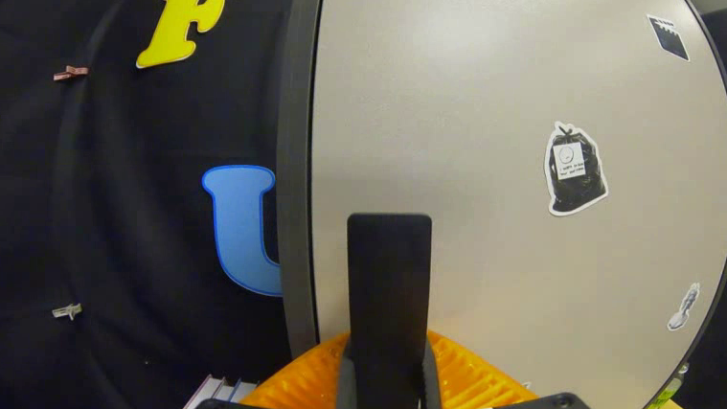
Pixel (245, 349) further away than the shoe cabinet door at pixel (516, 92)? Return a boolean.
True

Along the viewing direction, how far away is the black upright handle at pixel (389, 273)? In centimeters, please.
Seen from the camera, the black upright handle at pixel (389, 273) lies at a depth of 11.0cm.

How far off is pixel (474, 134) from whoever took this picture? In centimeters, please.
The z-distance from the camera to pixel (474, 134) is 14.5cm.

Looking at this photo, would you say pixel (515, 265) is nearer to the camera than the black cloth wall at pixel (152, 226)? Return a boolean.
True

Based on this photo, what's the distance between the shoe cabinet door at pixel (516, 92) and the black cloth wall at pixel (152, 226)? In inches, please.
The 3D distance between the shoe cabinet door at pixel (516, 92) and the black cloth wall at pixel (152, 226) comes to 27.5in.

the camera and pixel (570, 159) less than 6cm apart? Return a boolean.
False

